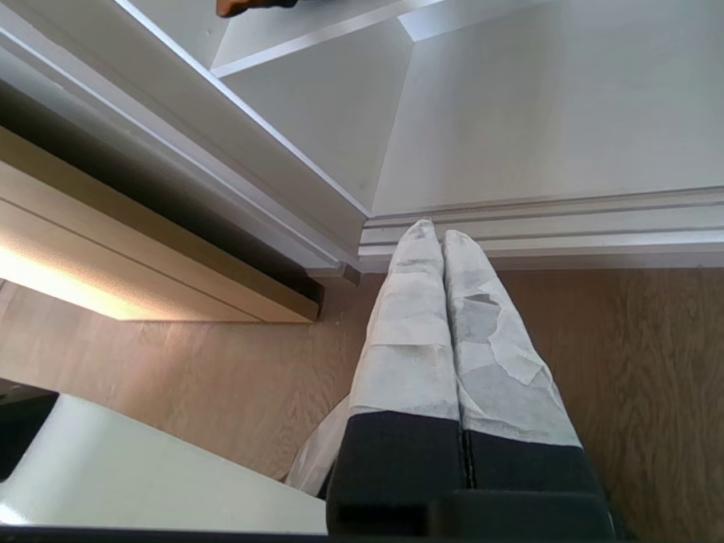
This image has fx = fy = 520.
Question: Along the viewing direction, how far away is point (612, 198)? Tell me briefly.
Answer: Around 81.8 cm.

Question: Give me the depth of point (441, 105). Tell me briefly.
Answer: I'd estimate 112.5 cm.

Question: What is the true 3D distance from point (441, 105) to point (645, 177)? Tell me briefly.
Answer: It comes to 48.0 cm.

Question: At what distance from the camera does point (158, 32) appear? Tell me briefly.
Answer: Estimated at 73.2 cm.

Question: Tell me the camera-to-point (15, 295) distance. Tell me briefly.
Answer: Estimated at 223.0 cm.

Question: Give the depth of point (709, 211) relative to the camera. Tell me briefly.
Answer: 72.3 cm, roughly.

